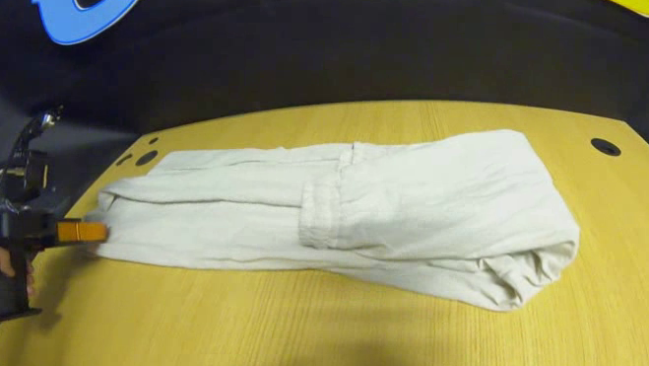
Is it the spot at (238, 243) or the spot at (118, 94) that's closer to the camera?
The spot at (238, 243).
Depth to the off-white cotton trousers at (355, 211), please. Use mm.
288 mm.
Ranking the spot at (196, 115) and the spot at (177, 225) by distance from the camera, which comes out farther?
The spot at (196, 115).
